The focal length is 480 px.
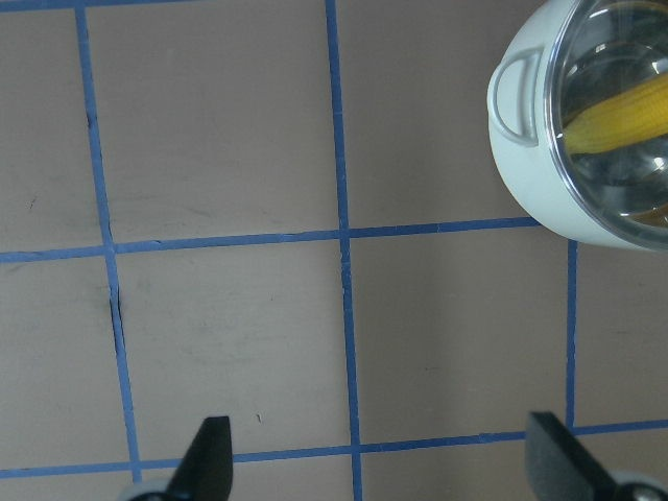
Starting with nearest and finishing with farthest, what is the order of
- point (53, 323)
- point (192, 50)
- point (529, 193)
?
point (529, 193) → point (192, 50) → point (53, 323)

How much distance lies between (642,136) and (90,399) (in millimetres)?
593

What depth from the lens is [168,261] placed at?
1.624 ft

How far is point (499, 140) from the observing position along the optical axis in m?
0.433

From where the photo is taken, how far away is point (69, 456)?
520mm

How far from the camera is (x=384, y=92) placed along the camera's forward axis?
0.480m

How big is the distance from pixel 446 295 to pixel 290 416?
21.2 centimetres

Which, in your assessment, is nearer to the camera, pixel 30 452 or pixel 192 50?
pixel 192 50

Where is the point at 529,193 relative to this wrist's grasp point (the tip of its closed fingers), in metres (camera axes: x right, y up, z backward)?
(0.156, 0.108, -0.264)

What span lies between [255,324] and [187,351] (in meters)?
0.077

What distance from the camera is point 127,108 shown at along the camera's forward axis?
473 millimetres

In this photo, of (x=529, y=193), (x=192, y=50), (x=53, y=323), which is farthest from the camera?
(x=53, y=323)

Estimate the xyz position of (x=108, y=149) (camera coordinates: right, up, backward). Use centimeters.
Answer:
(-22.8, 9.9, -47.8)

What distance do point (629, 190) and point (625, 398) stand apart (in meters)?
0.238

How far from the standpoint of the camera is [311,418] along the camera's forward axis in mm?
523

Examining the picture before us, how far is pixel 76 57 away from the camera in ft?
1.528

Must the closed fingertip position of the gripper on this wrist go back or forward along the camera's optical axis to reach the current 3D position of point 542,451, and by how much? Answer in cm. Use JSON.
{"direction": "back", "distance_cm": 2.7}

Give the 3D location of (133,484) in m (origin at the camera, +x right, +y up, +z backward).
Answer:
(-0.225, -0.257, -0.526)

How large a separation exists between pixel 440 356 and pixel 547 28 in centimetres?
32.6

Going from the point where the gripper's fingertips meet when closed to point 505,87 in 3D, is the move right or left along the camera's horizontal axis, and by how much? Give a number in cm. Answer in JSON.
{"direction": "right", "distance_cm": 12.3}

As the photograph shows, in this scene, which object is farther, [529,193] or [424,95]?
[424,95]

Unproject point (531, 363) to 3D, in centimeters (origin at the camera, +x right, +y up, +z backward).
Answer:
(21.0, -12.4, -52.4)

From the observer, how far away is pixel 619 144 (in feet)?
1.368

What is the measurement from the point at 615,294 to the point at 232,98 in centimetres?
45.0

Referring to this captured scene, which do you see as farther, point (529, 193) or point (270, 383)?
point (270, 383)

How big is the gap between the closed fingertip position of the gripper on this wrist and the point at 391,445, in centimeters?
40.5

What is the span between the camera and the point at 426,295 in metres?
0.510
